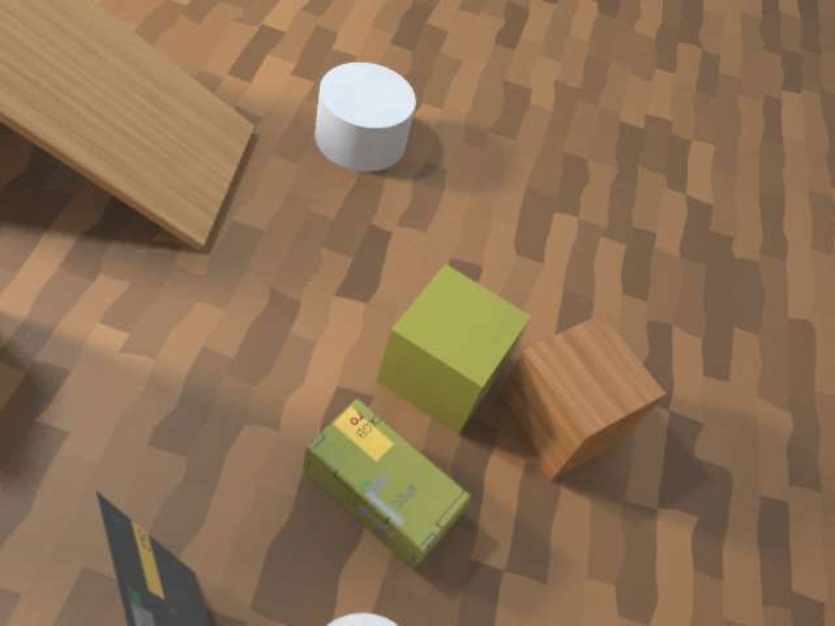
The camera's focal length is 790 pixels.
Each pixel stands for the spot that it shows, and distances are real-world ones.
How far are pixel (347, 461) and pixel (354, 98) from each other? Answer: 17 cm
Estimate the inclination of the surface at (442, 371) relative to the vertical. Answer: 1 deg
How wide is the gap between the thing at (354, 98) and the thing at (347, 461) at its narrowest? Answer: 13 cm
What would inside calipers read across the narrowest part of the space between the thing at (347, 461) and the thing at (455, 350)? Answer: 2 cm
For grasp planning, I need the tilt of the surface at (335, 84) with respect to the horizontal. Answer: 0 deg
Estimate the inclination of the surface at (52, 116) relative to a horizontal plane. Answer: 34 deg
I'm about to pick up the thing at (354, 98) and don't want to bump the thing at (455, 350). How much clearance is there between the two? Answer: 8 cm
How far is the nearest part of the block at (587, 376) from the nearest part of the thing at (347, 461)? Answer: 4 cm
